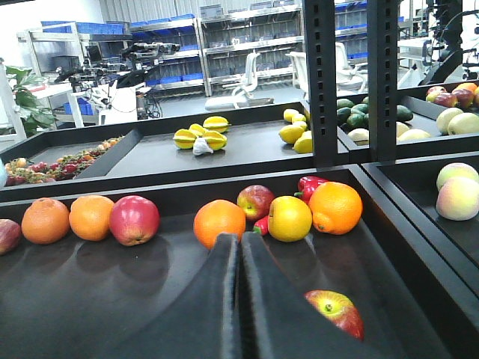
Is the gap between the fingertips and the red apple smaller than 200 millimeters? Return JSON.

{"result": false}

